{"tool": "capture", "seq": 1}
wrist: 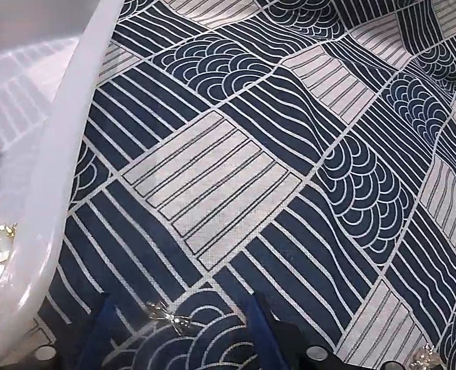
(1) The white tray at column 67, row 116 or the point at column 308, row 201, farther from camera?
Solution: point at column 308, row 201
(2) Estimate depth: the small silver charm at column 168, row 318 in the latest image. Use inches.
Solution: 4.4
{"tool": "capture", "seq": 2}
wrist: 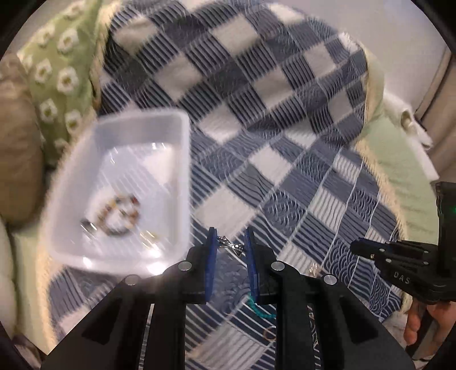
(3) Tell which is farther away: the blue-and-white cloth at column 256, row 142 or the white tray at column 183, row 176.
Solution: blue-and-white cloth
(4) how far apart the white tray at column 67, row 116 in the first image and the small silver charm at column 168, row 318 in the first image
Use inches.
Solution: 3.6
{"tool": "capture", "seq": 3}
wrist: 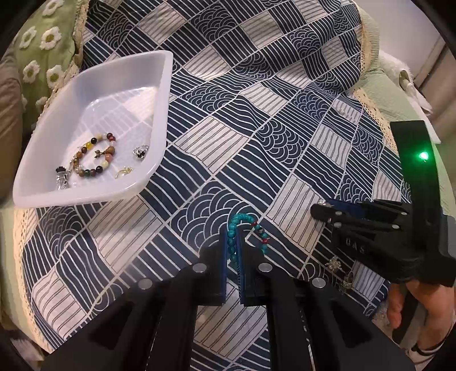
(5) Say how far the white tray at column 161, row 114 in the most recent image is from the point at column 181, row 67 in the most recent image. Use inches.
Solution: 9.3
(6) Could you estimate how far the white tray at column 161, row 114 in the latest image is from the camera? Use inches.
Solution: 5.7
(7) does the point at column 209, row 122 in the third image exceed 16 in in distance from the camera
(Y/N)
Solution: N.
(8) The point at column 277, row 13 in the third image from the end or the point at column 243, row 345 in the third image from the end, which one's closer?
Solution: point at column 243, row 345 in the third image from the end
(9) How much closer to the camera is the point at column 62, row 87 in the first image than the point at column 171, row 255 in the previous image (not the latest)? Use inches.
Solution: 5.5
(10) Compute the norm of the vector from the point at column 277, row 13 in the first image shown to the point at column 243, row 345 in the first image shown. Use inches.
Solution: 11.7
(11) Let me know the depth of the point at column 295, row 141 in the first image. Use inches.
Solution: 6.8
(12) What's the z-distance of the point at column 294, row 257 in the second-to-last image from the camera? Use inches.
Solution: 9.5
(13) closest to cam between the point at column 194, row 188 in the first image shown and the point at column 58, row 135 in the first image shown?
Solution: point at column 58, row 135 in the first image shown
